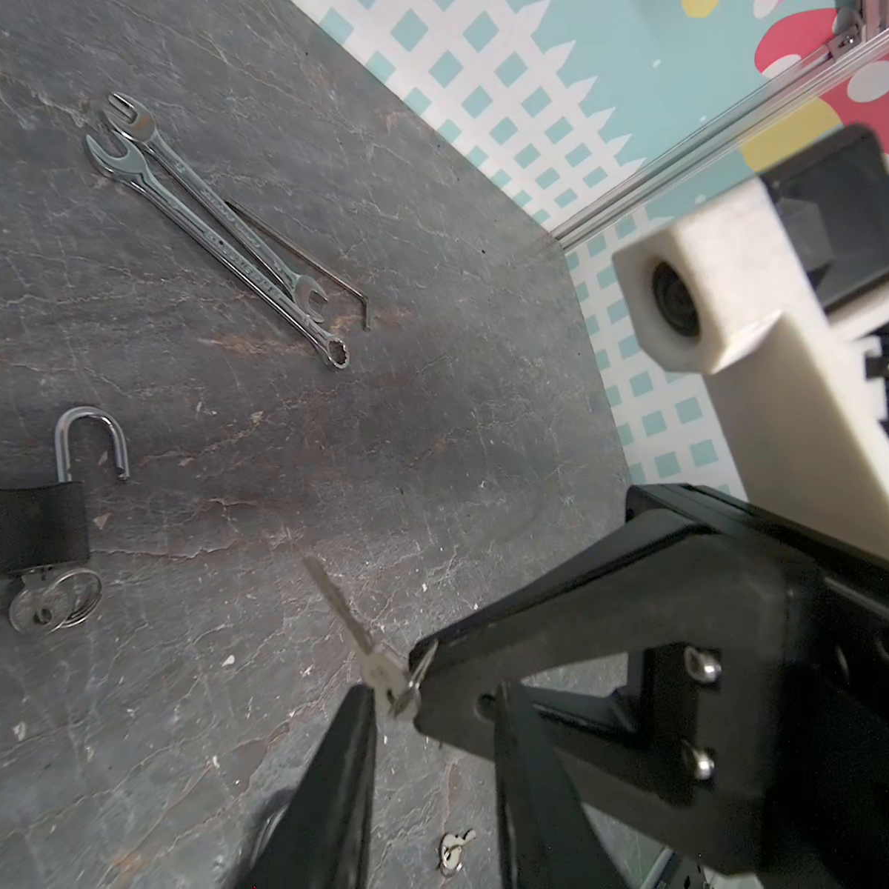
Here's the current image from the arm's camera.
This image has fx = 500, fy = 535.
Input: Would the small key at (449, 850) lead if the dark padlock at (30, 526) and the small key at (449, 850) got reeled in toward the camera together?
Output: no
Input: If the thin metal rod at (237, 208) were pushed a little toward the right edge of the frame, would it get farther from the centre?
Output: no
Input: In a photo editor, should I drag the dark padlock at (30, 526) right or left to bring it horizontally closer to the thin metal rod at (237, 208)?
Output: right
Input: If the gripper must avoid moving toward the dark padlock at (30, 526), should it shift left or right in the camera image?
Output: right
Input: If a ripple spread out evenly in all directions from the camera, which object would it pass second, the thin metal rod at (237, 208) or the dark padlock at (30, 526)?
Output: the thin metal rod
